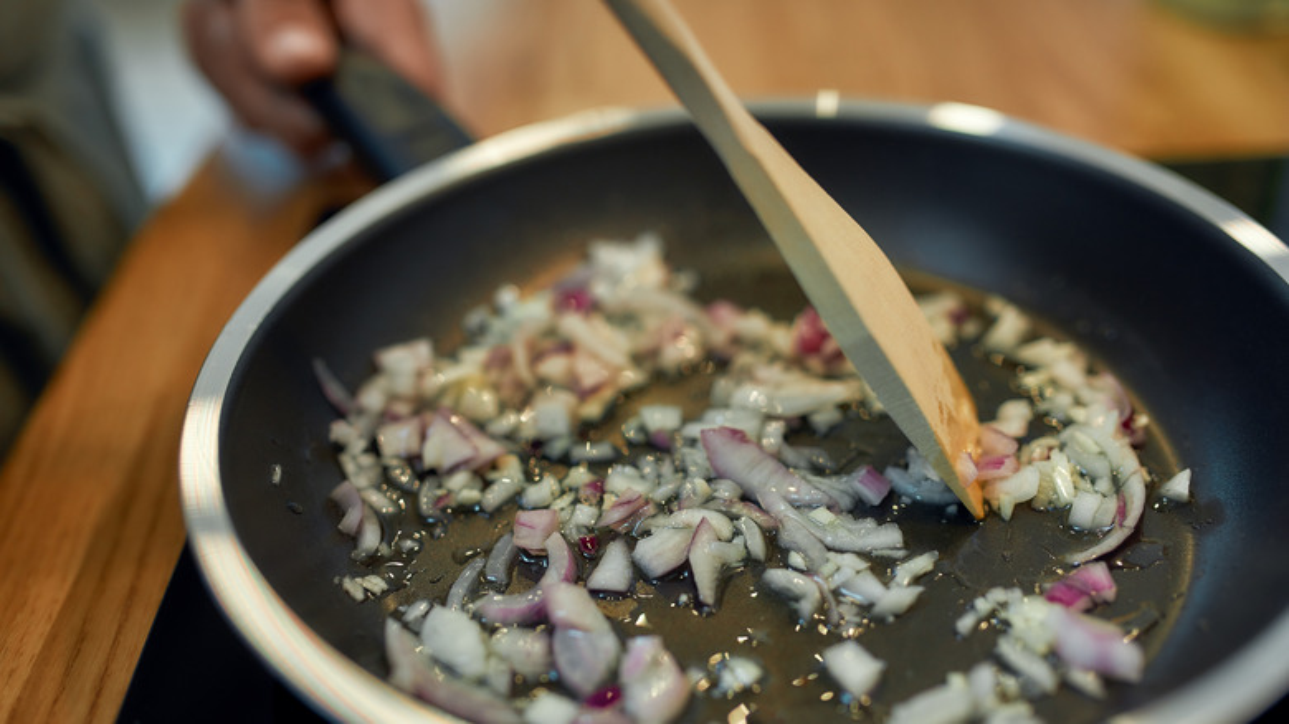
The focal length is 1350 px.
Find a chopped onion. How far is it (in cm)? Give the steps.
Position in the image: (580, 638)
Opposite edges: (564, 584), (595, 690)
Size in pixels = √((595 - 564)² + (690 - 584)²) = 110 px
Actual size ≈ 2.3 cm
Distance = focal length × actual size / size in pixels = 1350 × 2.3 / 110 = 28.2 cm
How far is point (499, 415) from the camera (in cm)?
34.9
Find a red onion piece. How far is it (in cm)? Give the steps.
Position in the image: (757, 468)
Opposite edges: (699, 433), (833, 504)
Size in pixels = √((833 - 699)² + (504 - 433)²) = 152 px
Actual size ≈ 3.6 cm
Distance = focal length × actual size / size in pixels = 1350 × 3.6 / 152 = 32.0 cm
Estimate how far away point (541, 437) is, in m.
0.340
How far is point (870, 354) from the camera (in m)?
0.287
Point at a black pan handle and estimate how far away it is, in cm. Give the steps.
Position in the image: (384, 116)
Opposite edges: (311, 81), (445, 152)
Size in pixels = √((445 - 311)² + (152 - 81)²) = 152 px
Actual size ≈ 4.4 cm
Distance = focal length × actual size / size in pixels = 1350 × 4.4 / 152 = 39.1 cm
